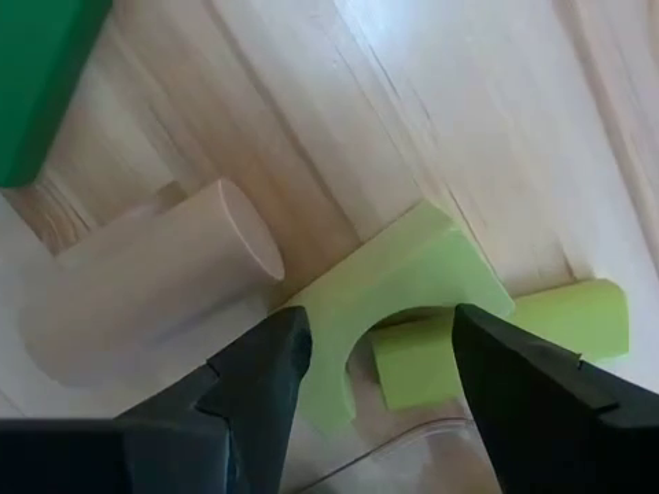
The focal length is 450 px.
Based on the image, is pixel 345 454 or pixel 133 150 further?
pixel 345 454

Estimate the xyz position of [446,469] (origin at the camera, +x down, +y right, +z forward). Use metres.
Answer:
(0.079, 0.042, 0.156)

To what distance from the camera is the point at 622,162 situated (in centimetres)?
12.9

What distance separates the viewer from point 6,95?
10.6 centimetres

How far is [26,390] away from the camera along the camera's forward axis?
0.468 feet

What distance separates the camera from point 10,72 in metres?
0.10

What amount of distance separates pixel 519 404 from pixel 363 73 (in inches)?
3.52

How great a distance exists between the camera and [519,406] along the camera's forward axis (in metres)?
0.07

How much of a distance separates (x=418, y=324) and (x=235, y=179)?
0.216 feet

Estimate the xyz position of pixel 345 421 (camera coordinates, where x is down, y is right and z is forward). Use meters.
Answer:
(0.047, 0.004, 0.120)

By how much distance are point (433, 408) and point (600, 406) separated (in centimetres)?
9.6

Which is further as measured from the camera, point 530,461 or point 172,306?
point 172,306

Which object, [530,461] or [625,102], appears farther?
[625,102]

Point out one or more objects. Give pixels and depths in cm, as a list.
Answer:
- light green bar (581,320): 12.8 cm
- tan cylinder (140,280): 10.8 cm
- dark green bar (4,76): 10.5 cm
- light green arch (394,297): 10.8 cm

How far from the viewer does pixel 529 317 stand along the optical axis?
0.427 feet

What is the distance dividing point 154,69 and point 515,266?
0.12 meters

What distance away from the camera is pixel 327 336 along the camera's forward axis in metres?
0.11

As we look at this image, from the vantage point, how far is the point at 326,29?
0.384 ft
